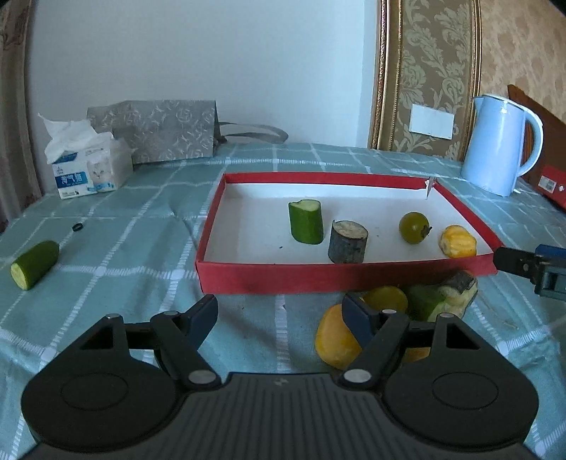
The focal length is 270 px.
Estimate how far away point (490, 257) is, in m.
0.208
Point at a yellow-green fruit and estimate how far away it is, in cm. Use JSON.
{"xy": [382, 297], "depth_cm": 17.1}
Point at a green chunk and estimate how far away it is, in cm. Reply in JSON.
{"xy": [305, 213], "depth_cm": 25.1}
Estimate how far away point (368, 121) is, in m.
0.695
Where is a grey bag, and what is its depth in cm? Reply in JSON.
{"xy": [160, 130], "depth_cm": 45.5}
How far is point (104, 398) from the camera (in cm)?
4.4
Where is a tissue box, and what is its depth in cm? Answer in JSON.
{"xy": [101, 168], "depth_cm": 34.8}
